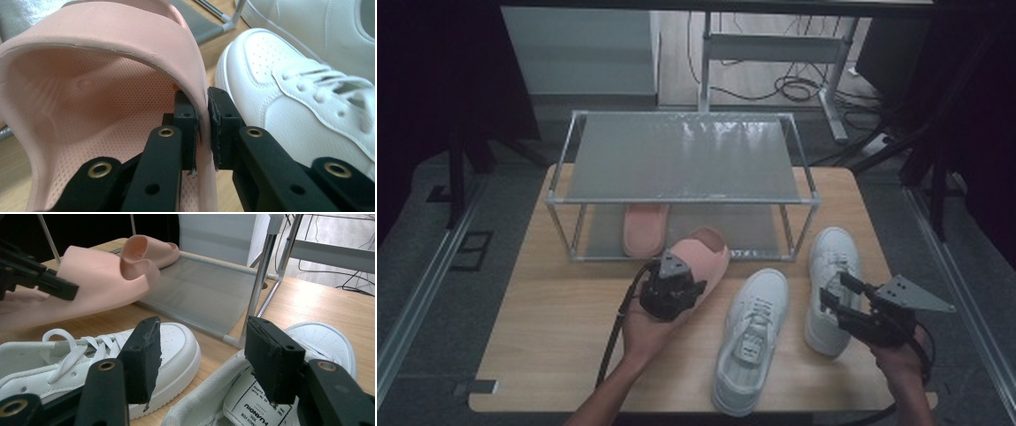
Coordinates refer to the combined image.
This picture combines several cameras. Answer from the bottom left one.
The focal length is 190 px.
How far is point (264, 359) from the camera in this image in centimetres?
8.2

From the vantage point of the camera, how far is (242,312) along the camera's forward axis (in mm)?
357

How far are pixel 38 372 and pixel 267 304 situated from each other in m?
0.358

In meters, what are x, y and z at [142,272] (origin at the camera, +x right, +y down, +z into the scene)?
(-0.076, -0.079, 0.325)

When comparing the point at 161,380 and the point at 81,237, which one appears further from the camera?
the point at 81,237

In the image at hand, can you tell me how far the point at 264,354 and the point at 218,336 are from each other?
22.3 cm

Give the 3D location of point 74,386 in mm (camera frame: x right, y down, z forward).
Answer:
(-90, 54, 152)

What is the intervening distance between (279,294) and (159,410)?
13.30 inches

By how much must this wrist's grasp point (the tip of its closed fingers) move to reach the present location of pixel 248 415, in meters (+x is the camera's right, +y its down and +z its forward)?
(0.042, 0.073, 0.045)

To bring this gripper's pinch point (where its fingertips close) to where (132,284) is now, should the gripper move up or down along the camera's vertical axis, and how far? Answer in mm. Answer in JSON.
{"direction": "up", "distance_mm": 60}

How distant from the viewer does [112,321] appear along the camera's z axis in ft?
1.120

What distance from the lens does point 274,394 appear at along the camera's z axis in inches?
3.00

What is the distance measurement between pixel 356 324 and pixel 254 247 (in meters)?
1.635

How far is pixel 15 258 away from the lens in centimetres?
22.7

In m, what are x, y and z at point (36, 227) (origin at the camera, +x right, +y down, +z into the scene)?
(-0.765, -0.473, 0.972)

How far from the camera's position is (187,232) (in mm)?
1889

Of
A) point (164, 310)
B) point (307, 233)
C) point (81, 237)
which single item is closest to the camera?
point (164, 310)

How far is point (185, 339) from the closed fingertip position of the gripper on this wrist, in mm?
116

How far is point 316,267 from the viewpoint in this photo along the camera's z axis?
2027 mm

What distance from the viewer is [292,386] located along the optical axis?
0.074m

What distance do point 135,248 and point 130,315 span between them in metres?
0.217

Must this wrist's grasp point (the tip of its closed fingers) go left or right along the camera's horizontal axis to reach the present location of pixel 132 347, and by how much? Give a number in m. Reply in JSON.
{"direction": "left", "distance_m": 0.029}

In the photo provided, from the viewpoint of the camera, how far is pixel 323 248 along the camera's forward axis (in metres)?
1.398

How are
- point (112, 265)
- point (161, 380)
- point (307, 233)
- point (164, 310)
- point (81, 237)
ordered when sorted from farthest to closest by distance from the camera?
point (307, 233), point (81, 237), point (164, 310), point (112, 265), point (161, 380)

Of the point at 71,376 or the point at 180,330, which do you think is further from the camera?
the point at 180,330

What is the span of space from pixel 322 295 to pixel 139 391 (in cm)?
46.1

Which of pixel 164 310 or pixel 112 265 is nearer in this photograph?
pixel 112 265
